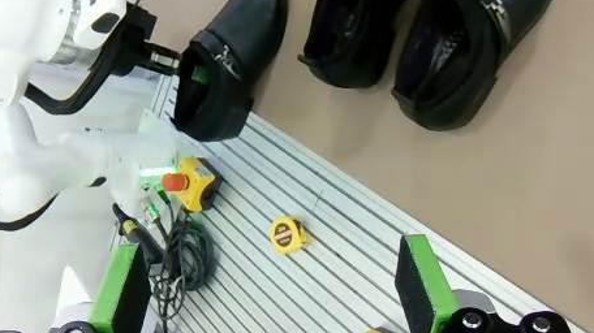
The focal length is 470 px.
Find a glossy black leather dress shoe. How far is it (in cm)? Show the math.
Position in the image: (228, 56)
Endpoints: (201, 31), (270, 62)
Apparent span = sqrt((270 - 201)^2 + (62 - 31)^2) = 76 px
Real span: about 10.1 cm
Distance = focal length * real span / apparent span = 470 * 10.1 / 76 = 62.5 cm
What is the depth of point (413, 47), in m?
0.409
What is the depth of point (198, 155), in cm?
96.0
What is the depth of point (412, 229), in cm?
62.3
